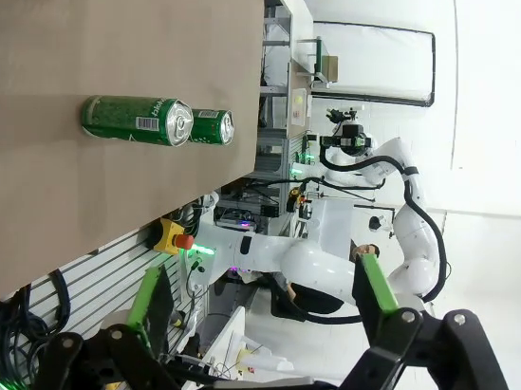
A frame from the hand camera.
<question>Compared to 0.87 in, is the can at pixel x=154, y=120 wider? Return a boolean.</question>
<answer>True</answer>
